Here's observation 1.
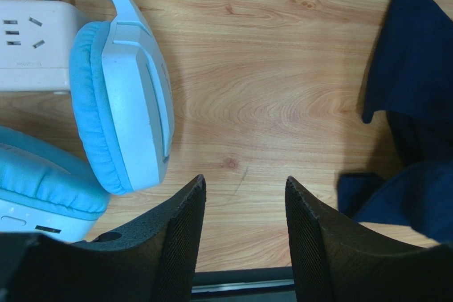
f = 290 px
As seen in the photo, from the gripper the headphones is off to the left.
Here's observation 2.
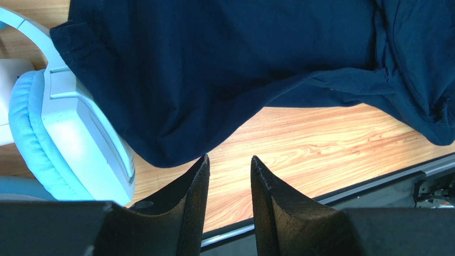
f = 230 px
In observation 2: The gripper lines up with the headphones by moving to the left.
